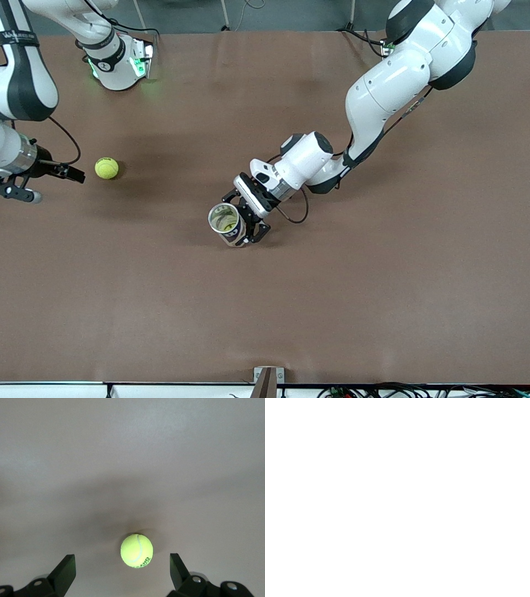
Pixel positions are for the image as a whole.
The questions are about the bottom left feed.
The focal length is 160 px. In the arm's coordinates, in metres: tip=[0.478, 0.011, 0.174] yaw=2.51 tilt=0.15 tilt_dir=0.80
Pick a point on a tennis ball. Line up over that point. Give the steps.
Tennis ball: pixel (136, 549)
Where the gripper would land: (129, 504)
Offset right in the image: about 0.015 m
Offset up in the image: about -0.075 m
Image right, in the arm's axes = (cos(yaw), sin(yaw)) = (cos(2.51), sin(2.51)) = (-0.807, 0.590)
Image up, in the arm's axes = (-sin(yaw), cos(yaw)) = (-0.590, -0.807)
Move = offset right * image right + offset up * image up = 0.015 * (-0.807, 0.590) + (-0.075) * (-0.590, -0.807) = (0.032, 0.069) m
Target = tip + move = (0.478, 0.011) + (0.032, 0.069) = (0.510, 0.080) m
Distance to move = sqrt(0.032^2 + 0.069^2) = 0.076 m
Already lined up (within 0.02 m)? 0.076 >= 0.02, so no
